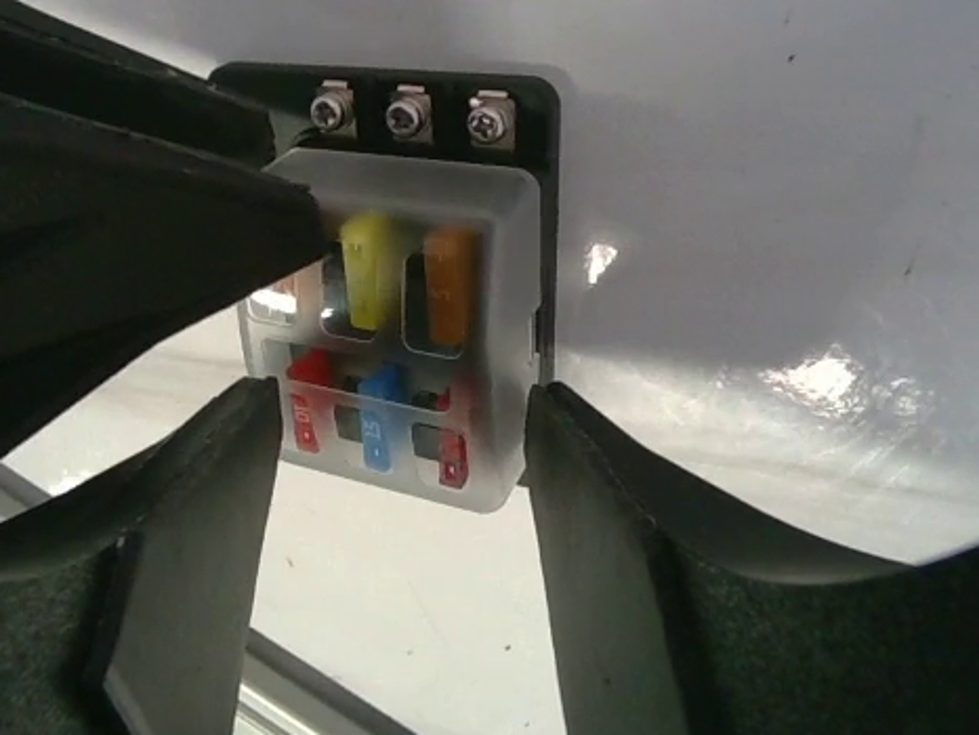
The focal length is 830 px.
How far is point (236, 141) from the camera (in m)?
0.143
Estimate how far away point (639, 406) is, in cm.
15.8
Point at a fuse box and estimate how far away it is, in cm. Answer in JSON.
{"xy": [400, 343], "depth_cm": 13.7}
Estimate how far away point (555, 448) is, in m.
0.116
